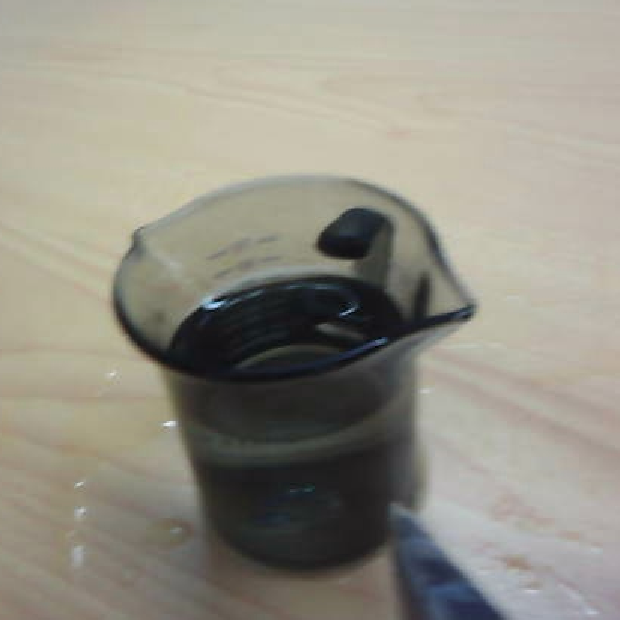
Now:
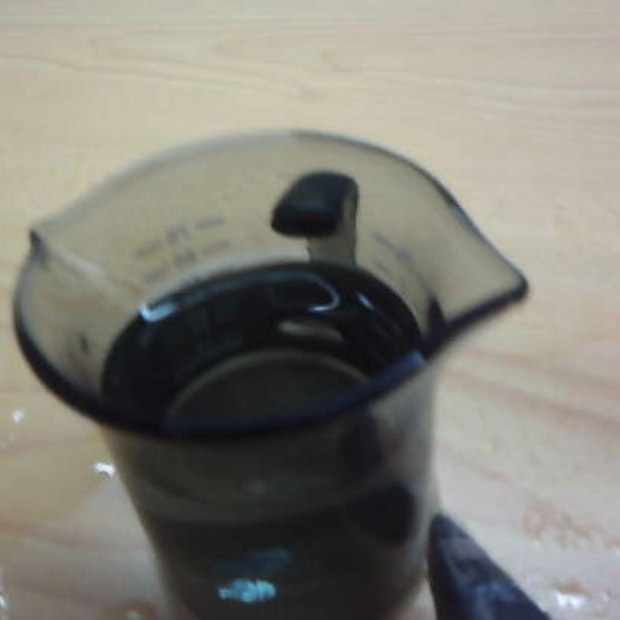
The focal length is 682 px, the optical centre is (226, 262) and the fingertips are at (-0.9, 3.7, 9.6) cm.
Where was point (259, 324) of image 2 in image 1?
[302, 323]
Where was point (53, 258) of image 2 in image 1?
[146, 253]
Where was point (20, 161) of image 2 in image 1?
[140, 172]
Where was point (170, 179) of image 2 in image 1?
[244, 203]
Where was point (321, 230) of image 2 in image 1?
[354, 255]
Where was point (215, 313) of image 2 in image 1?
[265, 309]
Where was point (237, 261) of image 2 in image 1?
[286, 271]
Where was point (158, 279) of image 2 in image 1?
[223, 278]
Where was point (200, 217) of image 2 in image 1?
[262, 234]
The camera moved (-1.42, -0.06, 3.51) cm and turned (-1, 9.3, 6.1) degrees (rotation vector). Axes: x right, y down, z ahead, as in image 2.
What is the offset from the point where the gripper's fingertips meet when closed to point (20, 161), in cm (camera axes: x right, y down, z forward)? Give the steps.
Same point in image 1: (140, 172)
Lens distortion: small, but there's too little parallax to triangulate reliably
Estimated depth ~ 24.6 cm
Right of the camera = (x - centre x) * depth / focal length = (20 - 226) * 24.6 / 682 = -7.4 cm
Down from the camera = (y - centre y) * depth / focal length = (161 - 262) * 24.6 / 682 = -3.6 cm
From the fingertips = (right, down, depth) - fingertips = (-7.4, -3.6, 24.6) - (-0.9, 3.7, 9.6) = (-6.5, -7.3, 15.0) cm
Between the fingers? no
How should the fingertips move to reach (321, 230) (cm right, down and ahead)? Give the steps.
Same point in image 1: (354, 255)
Lens distortion: small
Without the rotation = (354, 255) rotated by (1, -9.3, -6.1) degrees = (240, 236)
Shift in x = 240 - 321 = -81 px
Pixels from centre = 240 - 226 = 14 px
Depth = (focal length * move right - pixels from centre * move ahead) / shift = (682 * (-1.42) - 14 * 3.51) / (-81) = (-968.44 - 49.14) / (-81) = -1017.58 / (-81) = 12.6 cm
Right of the camera = (x - centre x) * depth / focal length = (321 - 226) * 12.6 / 682 = 1.8 cm
Down from the camera = (y - centre y) * depth / focal length = (230 - 262) * 12.6 / 682 = -0.6 cm
From the fingertips = (right, down, depth) - fingertips = (1.8, -0.6, 12.6) - (-0.9, 3.7, 9.6) = (2.7, -4.3, 3.0) cm
Between the fingers? no
